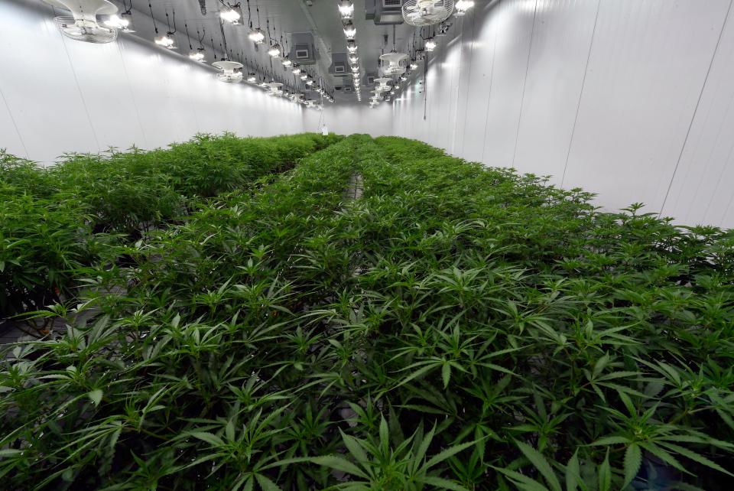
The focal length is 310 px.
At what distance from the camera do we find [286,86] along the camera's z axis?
68.0 feet

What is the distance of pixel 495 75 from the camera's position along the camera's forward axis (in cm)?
657

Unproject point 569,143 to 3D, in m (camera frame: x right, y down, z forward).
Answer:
(2.74, -1.38, 4.12)

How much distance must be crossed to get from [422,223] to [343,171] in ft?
11.3

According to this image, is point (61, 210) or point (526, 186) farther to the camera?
point (526, 186)

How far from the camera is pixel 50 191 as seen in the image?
9.87ft

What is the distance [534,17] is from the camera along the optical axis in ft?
16.4

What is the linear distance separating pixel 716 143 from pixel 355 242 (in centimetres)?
289

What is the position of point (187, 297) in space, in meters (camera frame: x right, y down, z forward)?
(-0.87, 0.25, 1.48)

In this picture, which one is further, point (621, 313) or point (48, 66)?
point (48, 66)

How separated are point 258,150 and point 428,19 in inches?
183

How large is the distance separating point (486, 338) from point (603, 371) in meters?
0.37

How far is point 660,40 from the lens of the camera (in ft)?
9.11

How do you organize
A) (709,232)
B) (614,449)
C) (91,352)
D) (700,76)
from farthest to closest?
(700,76) → (709,232) → (91,352) → (614,449)

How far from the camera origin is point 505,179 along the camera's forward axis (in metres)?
4.12

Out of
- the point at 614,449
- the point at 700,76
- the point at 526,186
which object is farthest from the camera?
the point at 526,186

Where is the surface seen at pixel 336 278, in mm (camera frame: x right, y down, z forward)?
(-174, 187, 1716)

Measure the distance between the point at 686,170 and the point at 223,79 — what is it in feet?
34.2

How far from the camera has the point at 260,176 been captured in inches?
253

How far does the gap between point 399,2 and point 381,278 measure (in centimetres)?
641

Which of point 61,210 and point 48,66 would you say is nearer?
point 61,210

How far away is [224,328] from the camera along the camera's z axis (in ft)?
3.97

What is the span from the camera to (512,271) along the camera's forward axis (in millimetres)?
1621
